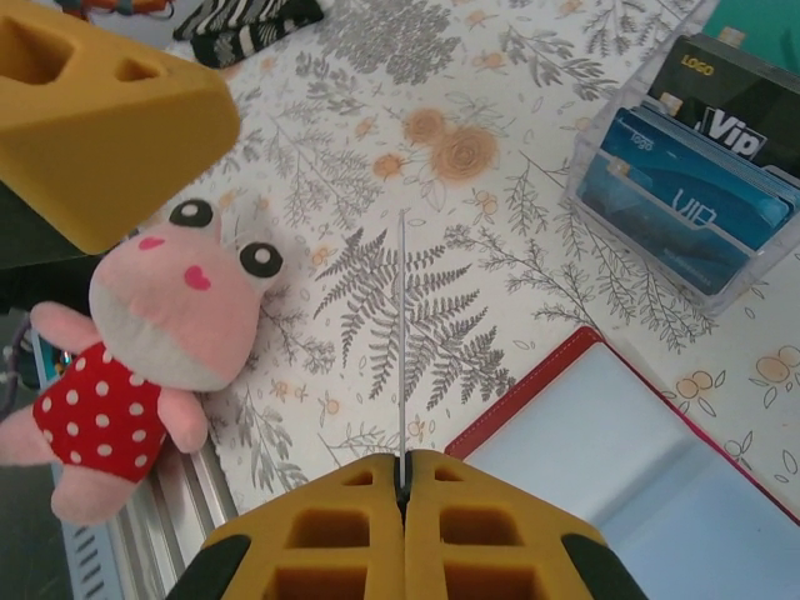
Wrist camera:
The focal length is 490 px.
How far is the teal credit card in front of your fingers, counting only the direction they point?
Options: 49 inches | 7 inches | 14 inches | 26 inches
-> 7 inches
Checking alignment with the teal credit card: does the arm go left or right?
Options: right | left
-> right
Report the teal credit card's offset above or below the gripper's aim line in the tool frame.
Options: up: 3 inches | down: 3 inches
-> up: 3 inches
